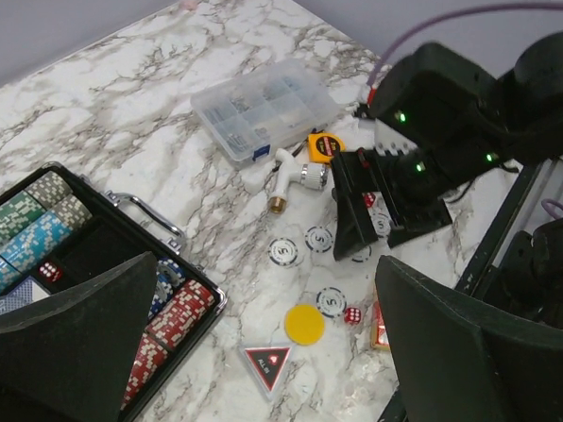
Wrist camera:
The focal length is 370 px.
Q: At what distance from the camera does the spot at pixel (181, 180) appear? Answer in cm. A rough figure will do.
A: Roughly 54 centimetres
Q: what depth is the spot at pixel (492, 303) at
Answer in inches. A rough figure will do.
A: Roughly 20 inches
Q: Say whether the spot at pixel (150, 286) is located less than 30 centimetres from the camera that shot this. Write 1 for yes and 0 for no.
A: 1
